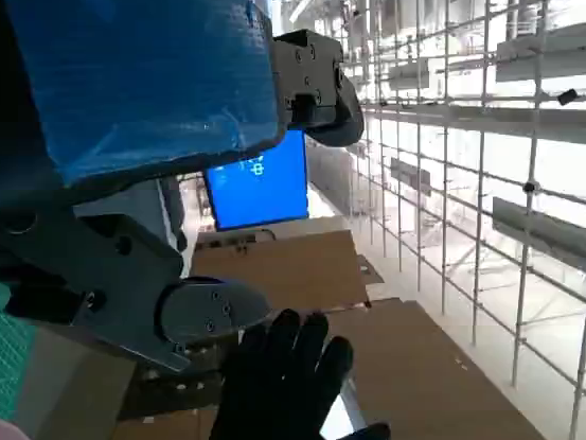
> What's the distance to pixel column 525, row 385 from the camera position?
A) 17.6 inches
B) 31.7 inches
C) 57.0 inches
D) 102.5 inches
D
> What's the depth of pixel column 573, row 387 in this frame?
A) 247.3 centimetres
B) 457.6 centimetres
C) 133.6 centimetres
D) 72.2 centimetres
A
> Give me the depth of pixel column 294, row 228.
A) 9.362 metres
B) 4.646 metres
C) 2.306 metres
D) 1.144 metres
B
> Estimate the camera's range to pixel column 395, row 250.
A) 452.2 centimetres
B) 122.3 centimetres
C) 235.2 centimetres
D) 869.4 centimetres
A
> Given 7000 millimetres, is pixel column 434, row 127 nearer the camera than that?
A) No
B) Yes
B
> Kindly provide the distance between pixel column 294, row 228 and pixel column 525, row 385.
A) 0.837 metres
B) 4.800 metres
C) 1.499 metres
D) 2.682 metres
D
